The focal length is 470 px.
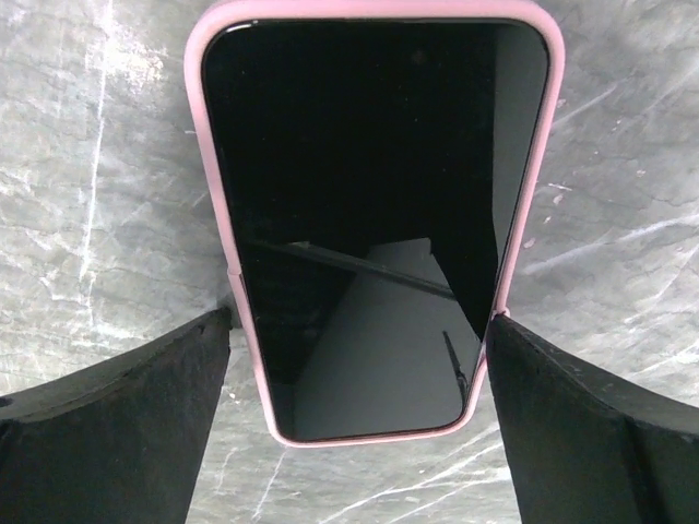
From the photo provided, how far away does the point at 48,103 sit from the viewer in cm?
11.0

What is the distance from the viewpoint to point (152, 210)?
0.420 feet

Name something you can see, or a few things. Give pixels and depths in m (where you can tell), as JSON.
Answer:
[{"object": "pink case", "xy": [374, 10]}, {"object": "black-screened phone", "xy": [374, 164], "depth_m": 0.112}]

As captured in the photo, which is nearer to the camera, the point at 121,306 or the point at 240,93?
the point at 240,93

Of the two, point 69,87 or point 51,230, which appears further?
point 51,230

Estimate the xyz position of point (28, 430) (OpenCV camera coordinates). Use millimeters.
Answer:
(-43, 23, 65)

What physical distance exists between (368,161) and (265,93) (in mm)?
27

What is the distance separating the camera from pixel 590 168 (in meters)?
0.121

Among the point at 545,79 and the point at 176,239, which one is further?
the point at 176,239

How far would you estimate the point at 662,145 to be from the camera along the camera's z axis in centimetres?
11.7

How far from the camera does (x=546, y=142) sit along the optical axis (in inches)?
4.47

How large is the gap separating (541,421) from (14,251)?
0.144m

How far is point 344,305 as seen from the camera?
137mm

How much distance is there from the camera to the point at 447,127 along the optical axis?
0.107 meters

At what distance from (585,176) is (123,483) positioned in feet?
0.419

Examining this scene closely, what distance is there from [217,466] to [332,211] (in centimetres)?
15.1

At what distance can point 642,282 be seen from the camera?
0.147m

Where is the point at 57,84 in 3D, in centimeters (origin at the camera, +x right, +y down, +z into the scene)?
(-6.4, -3.9, 10.7)
